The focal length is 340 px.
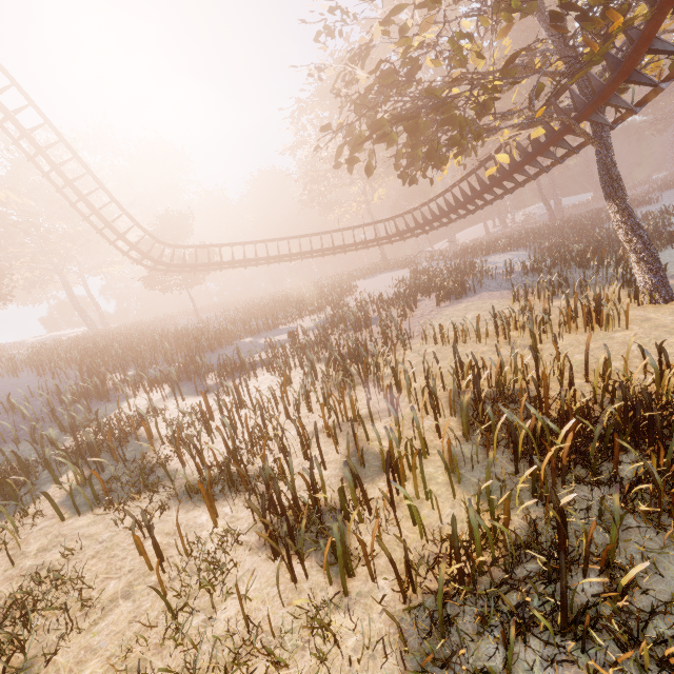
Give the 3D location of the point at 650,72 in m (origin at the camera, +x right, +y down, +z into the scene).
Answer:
(12.24, -10.35, 13.16)

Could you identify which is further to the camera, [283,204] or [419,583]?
[283,204]

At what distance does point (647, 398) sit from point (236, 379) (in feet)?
41.2

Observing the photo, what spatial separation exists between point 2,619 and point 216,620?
3732mm

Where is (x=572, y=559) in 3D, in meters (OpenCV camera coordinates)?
(2.96, 2.80, 4.24)

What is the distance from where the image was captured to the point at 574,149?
13.1m

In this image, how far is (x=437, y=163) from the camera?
12.5 m

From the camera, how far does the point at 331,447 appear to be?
26.1ft

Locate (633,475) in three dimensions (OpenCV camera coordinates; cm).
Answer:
(474, 222, 539)

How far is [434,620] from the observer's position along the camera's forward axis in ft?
12.8

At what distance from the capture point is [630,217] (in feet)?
38.6

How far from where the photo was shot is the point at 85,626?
4.92 meters

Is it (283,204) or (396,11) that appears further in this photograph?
(283,204)

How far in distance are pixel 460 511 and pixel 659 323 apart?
9850mm

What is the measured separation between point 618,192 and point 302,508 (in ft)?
46.9

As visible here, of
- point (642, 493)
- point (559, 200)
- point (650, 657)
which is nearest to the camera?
point (650, 657)

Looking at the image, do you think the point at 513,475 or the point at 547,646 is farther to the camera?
the point at 513,475

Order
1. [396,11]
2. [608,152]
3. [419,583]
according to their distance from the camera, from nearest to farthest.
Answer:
[419,583], [396,11], [608,152]

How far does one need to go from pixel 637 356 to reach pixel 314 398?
8861mm

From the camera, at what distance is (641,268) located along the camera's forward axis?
39.1 feet

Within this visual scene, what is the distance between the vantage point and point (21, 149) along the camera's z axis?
1853cm

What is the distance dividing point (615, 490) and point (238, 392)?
9794 millimetres

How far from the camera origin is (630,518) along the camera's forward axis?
15.5 feet
